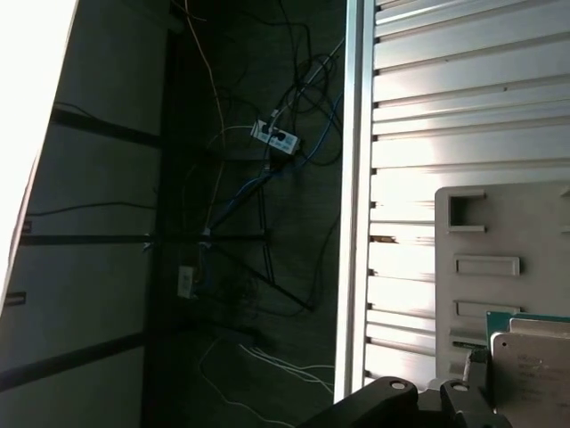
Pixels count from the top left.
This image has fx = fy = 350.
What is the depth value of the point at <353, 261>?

It's roughly 15.4 inches from the lens.

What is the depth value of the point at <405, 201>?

It's roughly 14.9 inches from the lens.

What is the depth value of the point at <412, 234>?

It's roughly 14.7 inches from the lens.

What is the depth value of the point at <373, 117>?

It's roughly 15.4 inches from the lens.

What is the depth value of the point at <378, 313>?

It's roughly 15.0 inches from the lens.

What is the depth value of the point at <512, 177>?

It's roughly 13.6 inches from the lens.

